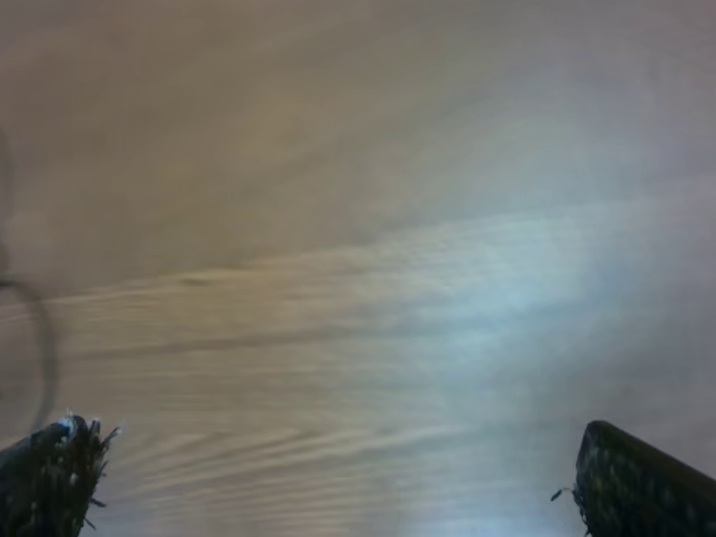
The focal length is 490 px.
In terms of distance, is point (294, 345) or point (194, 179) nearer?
point (294, 345)

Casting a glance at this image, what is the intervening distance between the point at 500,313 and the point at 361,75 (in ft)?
0.84

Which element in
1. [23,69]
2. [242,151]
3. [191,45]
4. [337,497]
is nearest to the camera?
[337,497]

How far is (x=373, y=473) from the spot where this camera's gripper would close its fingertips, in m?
0.35

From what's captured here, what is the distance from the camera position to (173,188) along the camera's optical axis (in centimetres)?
52.5

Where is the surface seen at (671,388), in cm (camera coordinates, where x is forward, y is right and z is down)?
(34.7, 22.2, 8.5)

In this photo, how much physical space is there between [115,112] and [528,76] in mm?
465

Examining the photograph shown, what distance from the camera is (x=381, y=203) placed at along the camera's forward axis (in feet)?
1.44

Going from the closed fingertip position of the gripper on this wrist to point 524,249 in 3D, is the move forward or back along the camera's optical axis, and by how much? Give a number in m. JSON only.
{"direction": "forward", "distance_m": 0.296}

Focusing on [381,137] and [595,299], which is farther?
[381,137]

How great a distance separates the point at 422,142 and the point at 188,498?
0.41 meters

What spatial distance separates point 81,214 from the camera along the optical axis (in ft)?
1.88

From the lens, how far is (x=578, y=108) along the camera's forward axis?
0.39 meters

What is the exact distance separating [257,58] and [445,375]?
37.0 cm

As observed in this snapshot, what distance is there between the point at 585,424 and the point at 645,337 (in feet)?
0.25

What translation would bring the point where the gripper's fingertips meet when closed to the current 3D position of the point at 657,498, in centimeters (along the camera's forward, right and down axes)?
(-2.0, 4.8, 0.1)

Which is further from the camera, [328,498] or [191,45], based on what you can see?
[191,45]

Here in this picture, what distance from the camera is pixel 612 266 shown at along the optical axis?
0.37 m

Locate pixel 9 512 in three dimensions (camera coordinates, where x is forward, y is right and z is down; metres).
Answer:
(0.068, -0.050, 0.035)

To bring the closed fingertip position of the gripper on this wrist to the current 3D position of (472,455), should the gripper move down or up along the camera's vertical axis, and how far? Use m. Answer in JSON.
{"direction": "down", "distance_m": 0.115}

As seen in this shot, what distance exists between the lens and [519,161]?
1.309 feet

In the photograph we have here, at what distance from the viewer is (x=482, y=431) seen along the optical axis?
38.8 cm

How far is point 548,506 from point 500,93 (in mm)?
331

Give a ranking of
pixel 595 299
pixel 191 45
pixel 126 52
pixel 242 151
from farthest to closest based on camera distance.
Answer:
pixel 126 52 > pixel 191 45 > pixel 242 151 > pixel 595 299

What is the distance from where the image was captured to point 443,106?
42.6 cm

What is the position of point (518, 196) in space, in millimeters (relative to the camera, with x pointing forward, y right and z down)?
(397, 130, -59)

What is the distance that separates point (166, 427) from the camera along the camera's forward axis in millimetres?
496
